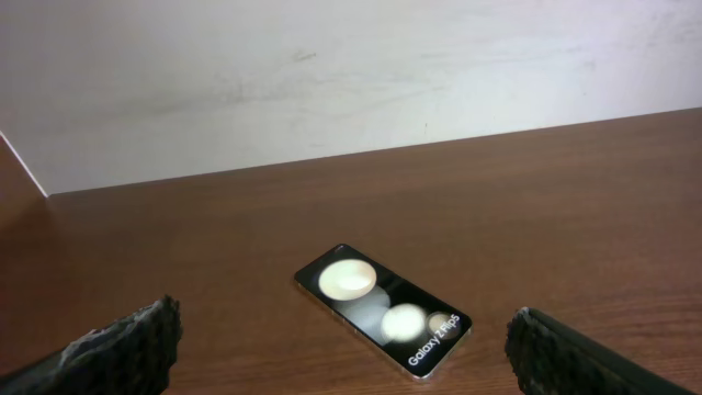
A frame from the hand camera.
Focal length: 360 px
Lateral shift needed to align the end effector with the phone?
44 mm to the right.
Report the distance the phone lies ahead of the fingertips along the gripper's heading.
154 mm.
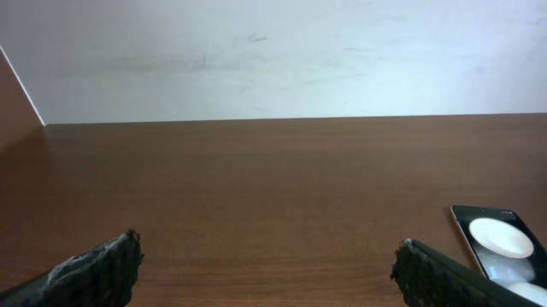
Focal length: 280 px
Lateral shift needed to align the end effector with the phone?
245 mm to the right.
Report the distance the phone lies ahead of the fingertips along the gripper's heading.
146 mm.
